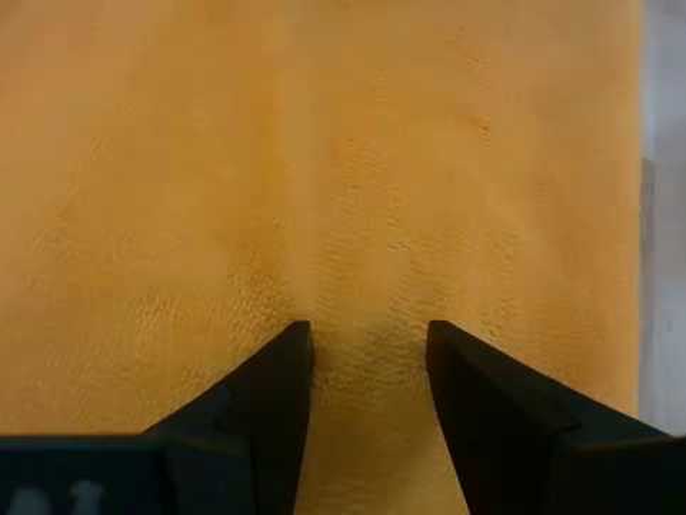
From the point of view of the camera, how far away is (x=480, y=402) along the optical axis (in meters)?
0.078

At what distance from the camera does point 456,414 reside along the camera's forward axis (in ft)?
0.289

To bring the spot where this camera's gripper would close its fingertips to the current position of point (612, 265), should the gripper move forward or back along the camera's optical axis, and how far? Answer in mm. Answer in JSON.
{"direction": "forward", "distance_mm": 31}

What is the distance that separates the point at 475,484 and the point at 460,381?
17 mm

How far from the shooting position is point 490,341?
12.5 cm

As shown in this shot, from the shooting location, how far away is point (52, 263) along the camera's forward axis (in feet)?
0.369

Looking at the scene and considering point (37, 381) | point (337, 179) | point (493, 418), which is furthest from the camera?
point (337, 179)

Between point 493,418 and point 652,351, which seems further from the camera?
point 652,351

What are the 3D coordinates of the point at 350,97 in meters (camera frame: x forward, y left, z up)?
(0.140, -0.002, 0.048)

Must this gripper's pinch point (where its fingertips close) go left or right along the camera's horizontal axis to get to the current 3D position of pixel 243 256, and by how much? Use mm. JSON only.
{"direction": "left", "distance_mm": 32}

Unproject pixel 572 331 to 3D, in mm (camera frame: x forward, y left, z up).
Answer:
(131, -64, -21)

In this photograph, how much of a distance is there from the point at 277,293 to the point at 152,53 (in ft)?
0.261

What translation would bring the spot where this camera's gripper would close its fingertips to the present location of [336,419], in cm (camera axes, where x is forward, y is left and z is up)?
(0.1, 0.7, -1.9)

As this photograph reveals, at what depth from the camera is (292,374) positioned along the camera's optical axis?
0.079m

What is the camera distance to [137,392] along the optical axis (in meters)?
0.106

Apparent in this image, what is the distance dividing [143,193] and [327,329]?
6.1 centimetres

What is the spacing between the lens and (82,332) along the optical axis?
0.356 ft

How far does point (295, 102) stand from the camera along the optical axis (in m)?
0.137

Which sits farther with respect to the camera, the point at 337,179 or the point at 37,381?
the point at 337,179

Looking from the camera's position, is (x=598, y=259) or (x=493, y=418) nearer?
(x=493, y=418)

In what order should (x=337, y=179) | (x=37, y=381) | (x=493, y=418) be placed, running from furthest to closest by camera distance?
(x=337, y=179) > (x=37, y=381) > (x=493, y=418)

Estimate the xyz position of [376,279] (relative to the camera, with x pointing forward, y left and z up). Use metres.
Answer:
(0.124, -0.009, -0.006)

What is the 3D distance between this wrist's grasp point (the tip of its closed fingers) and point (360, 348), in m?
0.009

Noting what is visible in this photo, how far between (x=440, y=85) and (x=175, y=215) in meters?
0.091

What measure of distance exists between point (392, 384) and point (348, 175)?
0.191 ft

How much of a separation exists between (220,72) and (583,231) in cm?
11.9

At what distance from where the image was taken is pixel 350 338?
11.8 centimetres
